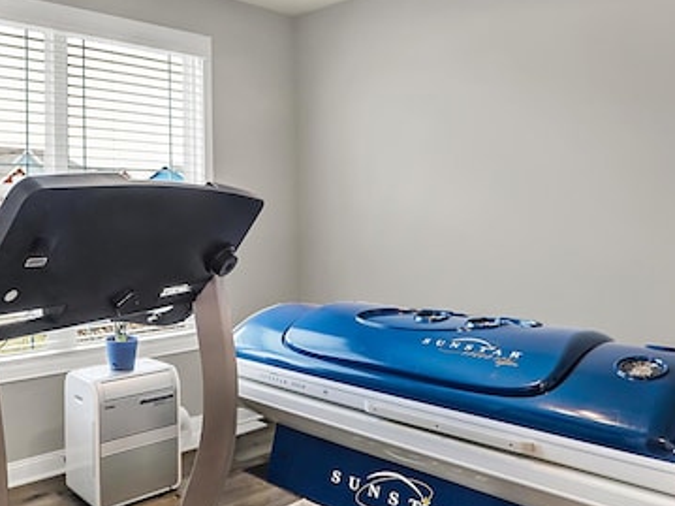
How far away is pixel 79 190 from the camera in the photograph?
1.16 meters

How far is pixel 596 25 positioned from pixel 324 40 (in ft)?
5.57

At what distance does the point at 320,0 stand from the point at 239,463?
2.80 m

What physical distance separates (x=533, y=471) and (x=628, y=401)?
1.19ft

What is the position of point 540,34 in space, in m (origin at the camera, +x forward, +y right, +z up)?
(3.43, 0.97, 1.06)

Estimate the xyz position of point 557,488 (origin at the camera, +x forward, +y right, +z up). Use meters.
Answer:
(2.17, 0.66, -0.72)

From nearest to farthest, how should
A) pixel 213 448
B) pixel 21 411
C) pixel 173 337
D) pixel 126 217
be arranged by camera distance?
pixel 126 217, pixel 213 448, pixel 21 411, pixel 173 337

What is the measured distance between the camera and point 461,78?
146 inches

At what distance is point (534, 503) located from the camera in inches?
90.2

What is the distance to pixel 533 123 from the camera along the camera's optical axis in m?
3.46

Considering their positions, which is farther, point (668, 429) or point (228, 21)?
point (228, 21)

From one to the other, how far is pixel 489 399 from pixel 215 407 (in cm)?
104

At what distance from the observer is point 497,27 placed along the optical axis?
3.57 m

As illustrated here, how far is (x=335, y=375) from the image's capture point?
2.78 m

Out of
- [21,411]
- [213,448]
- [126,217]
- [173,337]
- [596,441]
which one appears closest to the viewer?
[126,217]

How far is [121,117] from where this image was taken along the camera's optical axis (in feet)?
11.7

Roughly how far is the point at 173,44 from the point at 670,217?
104 inches

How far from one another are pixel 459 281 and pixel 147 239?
2.58 metres

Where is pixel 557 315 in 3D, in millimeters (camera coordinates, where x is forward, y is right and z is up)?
(3394, 1037, -298)

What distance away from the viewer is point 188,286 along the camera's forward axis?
1684 mm

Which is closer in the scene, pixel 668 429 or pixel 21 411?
pixel 668 429

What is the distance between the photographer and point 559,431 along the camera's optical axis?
219 cm

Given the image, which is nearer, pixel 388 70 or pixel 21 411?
pixel 21 411
